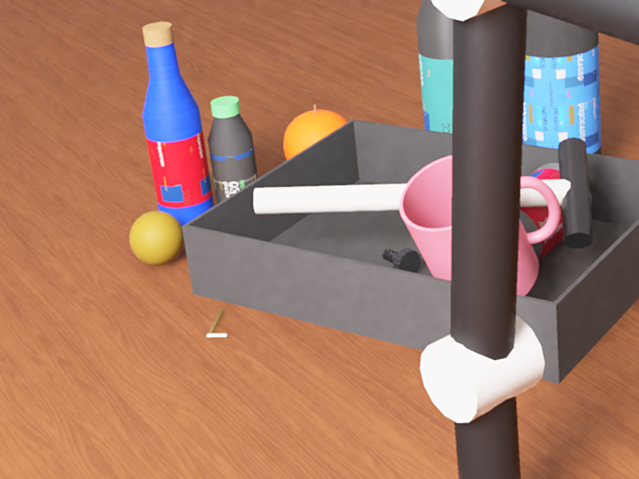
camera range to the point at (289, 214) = 1.50 m.
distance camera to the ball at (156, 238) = 1.43 m.
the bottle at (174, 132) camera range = 1.46 m.
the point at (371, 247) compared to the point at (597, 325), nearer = The point at (597, 325).
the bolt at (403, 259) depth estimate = 1.36 m.
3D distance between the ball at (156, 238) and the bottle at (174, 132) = 0.11 m.
